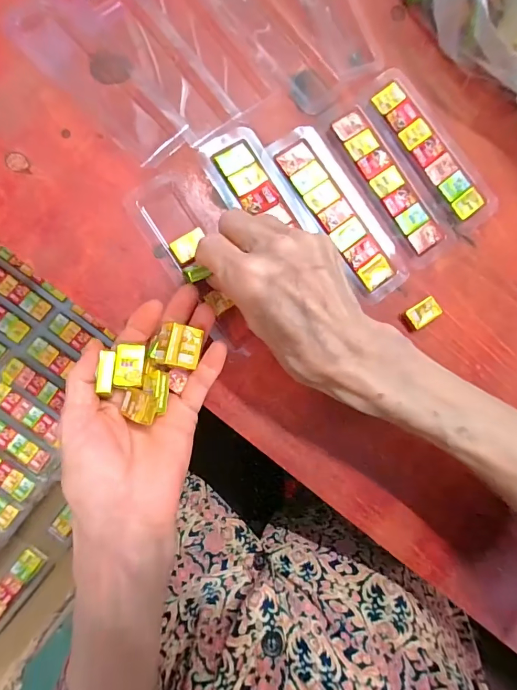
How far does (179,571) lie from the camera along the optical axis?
357 millimetres

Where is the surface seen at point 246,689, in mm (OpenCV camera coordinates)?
(-8, 234, 274)

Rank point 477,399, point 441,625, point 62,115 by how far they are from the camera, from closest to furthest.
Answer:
point 477,399, point 62,115, point 441,625

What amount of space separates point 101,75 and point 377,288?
0.250m

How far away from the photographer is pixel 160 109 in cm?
28.9

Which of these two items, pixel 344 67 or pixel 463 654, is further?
pixel 463 654

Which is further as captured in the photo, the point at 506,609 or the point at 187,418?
the point at 506,609

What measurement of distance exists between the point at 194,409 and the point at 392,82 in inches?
11.39

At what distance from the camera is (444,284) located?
31.9 centimetres

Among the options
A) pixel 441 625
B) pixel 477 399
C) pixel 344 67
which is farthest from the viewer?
pixel 441 625

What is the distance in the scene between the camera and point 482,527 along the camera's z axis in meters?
0.320

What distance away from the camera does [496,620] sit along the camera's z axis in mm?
310

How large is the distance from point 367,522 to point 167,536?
5.93 inches

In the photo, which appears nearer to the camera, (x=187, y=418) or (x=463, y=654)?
(x=187, y=418)

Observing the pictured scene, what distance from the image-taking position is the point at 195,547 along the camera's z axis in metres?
0.365

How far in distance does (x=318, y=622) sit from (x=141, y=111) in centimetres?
39.7

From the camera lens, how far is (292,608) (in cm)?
30.9

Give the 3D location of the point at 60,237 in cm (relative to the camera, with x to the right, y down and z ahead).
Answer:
(-13.5, -7.3, 27.4)

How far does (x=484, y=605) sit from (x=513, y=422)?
0.182 meters

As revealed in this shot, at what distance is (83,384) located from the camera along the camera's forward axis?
22.9 cm

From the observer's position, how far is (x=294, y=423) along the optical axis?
292 mm

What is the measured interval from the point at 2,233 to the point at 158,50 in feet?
0.563

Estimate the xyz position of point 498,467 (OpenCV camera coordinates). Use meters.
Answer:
(0.132, 0.067, 0.221)
